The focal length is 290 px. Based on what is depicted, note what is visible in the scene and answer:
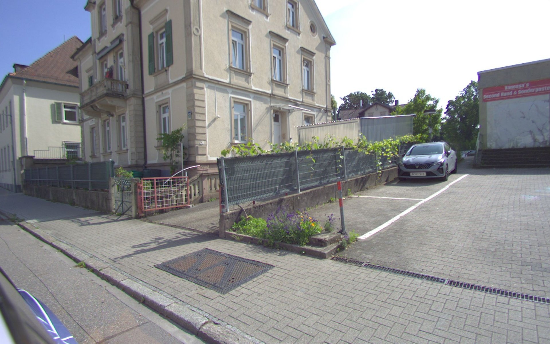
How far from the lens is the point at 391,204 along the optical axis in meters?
7.31

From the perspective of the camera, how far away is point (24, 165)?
71.6 ft

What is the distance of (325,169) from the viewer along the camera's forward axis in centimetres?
862

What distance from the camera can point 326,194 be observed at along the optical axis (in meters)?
8.43

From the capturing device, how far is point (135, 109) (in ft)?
49.9

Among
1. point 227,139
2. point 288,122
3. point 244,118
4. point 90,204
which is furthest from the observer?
point 288,122

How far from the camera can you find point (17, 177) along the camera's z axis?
23462 mm

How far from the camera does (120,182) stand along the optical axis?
9529 millimetres

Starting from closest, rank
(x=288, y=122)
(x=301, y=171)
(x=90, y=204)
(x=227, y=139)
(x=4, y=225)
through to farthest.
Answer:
(x=301, y=171), (x=4, y=225), (x=90, y=204), (x=227, y=139), (x=288, y=122)

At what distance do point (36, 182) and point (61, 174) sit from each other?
21.1ft

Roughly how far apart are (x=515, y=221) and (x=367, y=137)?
575 centimetres

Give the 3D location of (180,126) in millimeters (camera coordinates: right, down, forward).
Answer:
(-4109, -1977, 13072)

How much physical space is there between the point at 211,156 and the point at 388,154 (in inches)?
296

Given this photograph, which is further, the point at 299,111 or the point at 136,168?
the point at 299,111

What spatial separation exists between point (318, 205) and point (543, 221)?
457 cm

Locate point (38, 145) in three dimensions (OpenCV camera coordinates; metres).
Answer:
(-19.93, -2.11, 24.49)

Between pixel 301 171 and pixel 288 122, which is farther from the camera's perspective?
pixel 288 122

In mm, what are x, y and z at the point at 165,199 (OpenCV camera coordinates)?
(-3405, 887, 9269)

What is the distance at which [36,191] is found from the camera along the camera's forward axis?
1812 cm

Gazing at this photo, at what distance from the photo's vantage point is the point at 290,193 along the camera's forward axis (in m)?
7.30

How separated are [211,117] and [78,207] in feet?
22.0

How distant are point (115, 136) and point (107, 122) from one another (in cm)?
237

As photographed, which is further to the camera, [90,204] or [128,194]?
[90,204]
